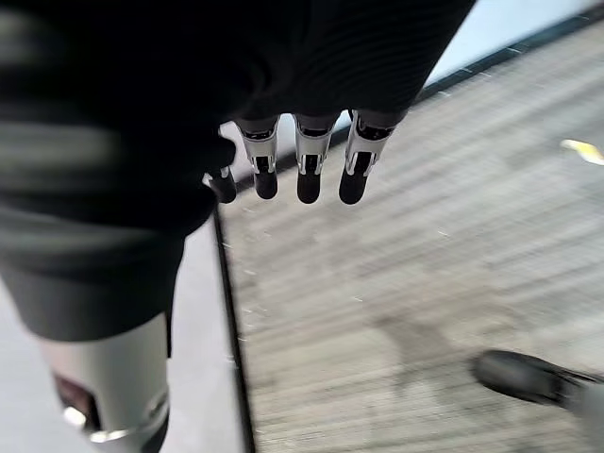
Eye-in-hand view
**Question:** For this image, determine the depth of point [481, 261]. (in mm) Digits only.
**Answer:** 571

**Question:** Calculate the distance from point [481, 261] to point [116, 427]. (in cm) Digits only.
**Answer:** 64.9

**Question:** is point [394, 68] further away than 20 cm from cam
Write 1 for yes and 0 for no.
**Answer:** 0

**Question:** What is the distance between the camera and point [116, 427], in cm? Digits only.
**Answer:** 6.6

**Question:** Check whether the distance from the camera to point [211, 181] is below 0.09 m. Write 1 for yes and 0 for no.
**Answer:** 0

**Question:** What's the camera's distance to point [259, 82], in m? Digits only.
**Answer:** 0.067

